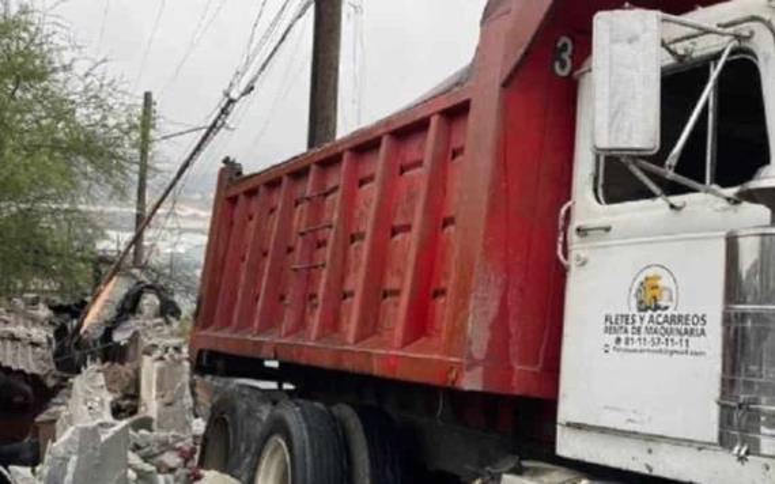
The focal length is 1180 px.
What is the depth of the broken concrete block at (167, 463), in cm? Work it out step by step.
Edges: (154, 460), (183, 460)
Real size ~ 22.5 cm
Apparent size = 183 - 154 = 29 px
Depth = focal length * real size / apparent size = 1180 * 22.5 / 29 = 915.5 cm
